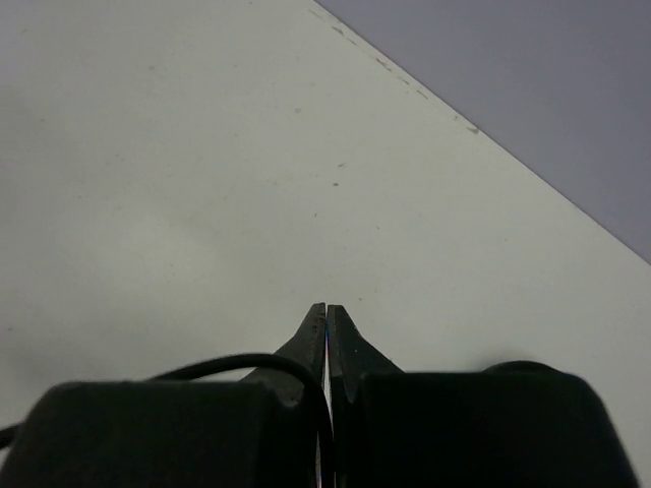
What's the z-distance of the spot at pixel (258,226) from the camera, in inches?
Close to 17.1 inches.
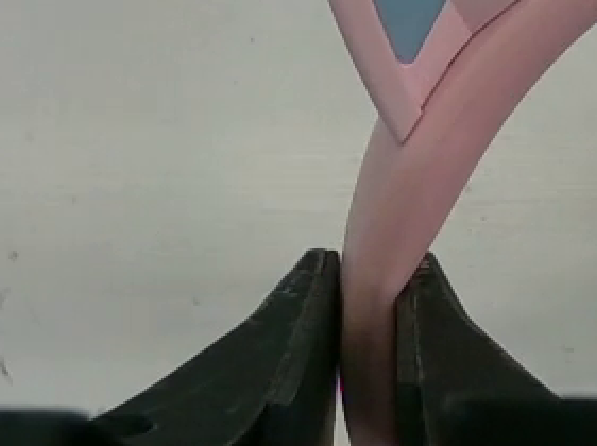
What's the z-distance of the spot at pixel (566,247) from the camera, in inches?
Close to 18.3 inches.
